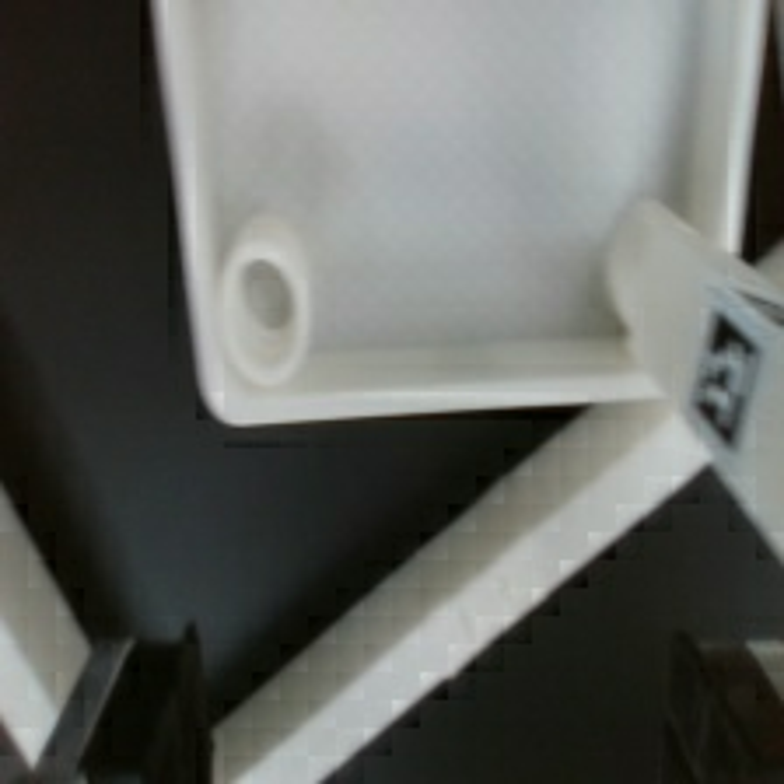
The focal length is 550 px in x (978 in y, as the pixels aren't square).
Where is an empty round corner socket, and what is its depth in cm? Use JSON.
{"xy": [264, 309], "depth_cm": 23.1}
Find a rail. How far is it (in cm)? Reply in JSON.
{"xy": [491, 579], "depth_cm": 24.7}
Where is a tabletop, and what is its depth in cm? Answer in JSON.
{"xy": [369, 526], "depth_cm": 26.9}
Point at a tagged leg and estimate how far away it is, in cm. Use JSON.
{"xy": [719, 334], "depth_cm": 17.6}
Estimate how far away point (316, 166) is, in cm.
22.6
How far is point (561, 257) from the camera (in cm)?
24.5
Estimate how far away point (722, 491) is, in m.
0.285
